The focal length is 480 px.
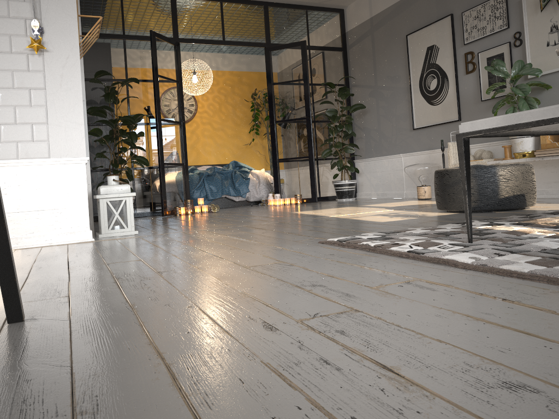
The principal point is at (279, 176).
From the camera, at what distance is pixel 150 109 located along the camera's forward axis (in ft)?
20.9

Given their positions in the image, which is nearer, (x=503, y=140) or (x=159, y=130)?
(x=503, y=140)

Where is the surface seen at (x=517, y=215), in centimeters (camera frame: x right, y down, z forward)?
(143, 24, 291)

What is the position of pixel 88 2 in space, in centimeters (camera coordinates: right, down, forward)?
(-242, -220, 611)

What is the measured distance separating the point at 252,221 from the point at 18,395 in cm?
353

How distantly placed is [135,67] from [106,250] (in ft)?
13.3

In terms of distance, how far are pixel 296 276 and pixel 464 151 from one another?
867 mm

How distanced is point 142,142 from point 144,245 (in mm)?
3641

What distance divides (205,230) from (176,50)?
363 cm

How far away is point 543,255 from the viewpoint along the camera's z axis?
5.21 feet

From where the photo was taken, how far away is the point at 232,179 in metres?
7.32

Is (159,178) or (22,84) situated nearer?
(22,84)

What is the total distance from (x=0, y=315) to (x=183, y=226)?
282 centimetres

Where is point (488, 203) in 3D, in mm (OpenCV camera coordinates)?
(1498, 191, 3455)

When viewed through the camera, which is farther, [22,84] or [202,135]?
[202,135]

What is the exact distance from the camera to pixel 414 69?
243 inches

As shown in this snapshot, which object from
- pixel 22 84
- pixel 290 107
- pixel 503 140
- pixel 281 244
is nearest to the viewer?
pixel 281 244

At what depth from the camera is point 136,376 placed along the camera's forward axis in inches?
32.8

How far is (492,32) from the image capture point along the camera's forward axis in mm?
5037

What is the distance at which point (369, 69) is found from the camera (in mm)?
7097

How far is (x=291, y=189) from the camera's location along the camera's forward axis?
6.96m

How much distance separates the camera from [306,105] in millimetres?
6849

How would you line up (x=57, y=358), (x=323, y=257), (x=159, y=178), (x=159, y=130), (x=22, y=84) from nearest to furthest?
(x=57, y=358) < (x=323, y=257) < (x=22, y=84) < (x=159, y=130) < (x=159, y=178)
